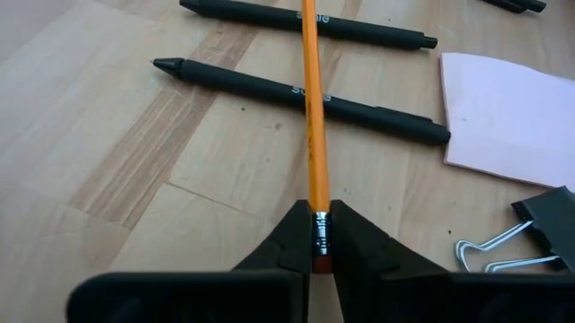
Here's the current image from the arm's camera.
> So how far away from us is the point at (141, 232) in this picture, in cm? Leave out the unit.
10.2
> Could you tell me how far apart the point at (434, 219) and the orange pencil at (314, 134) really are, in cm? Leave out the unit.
6.1
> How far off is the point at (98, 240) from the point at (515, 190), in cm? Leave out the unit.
17.0
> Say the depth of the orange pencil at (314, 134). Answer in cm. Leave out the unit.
10.9
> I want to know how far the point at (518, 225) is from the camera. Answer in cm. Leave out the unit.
11.8
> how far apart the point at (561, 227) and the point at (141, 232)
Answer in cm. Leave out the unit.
16.1
